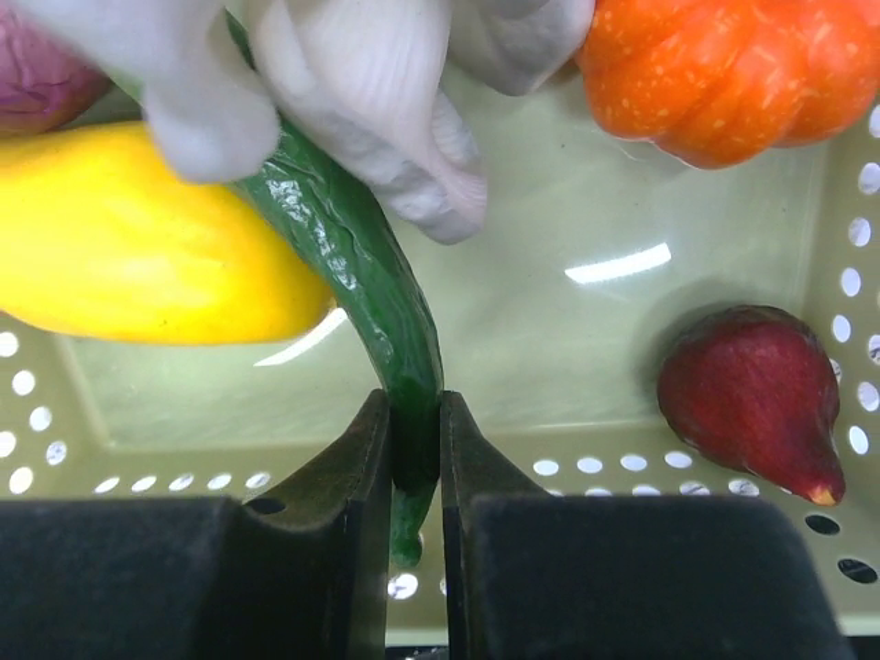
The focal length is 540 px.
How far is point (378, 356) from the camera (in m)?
0.121
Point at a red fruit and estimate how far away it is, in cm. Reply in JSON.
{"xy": [747, 385], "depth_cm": 15.0}
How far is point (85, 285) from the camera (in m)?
0.135
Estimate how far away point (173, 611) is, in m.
0.031
